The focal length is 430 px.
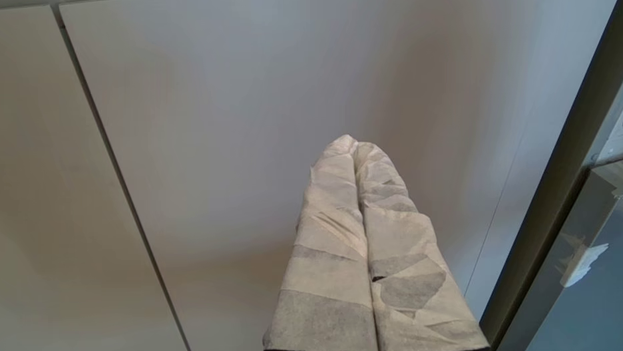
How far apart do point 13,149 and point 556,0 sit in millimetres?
484

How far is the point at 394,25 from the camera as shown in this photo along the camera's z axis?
360mm

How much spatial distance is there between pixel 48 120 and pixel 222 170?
0.140 metres

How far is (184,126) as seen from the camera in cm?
34.9

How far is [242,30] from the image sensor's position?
1.045 feet

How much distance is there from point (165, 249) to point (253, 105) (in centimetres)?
17.2

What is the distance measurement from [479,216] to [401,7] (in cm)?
36.4

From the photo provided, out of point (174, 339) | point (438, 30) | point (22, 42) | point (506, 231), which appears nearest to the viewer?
point (22, 42)

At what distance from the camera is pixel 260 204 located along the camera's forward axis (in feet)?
1.414

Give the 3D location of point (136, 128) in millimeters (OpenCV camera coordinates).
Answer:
(-136, -37, 335)

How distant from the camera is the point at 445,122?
459 millimetres

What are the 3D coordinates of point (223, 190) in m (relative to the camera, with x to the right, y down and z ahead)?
(-0.082, 0.014, 0.404)

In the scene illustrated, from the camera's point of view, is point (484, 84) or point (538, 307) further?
point (538, 307)

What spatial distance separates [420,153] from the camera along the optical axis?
0.473 metres

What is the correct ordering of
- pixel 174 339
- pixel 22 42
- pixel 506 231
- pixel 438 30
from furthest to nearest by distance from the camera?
pixel 506 231
pixel 174 339
pixel 438 30
pixel 22 42

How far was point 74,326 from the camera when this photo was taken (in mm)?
441

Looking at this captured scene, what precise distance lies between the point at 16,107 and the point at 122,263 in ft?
0.581

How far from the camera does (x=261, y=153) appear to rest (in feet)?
1.291

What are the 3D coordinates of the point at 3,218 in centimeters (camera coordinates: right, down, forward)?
(-24.5, 3.4, 34.2)

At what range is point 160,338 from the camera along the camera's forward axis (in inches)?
19.72

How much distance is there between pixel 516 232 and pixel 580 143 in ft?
0.589

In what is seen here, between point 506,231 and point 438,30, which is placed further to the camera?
point 506,231

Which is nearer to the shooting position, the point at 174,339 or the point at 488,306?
the point at 174,339
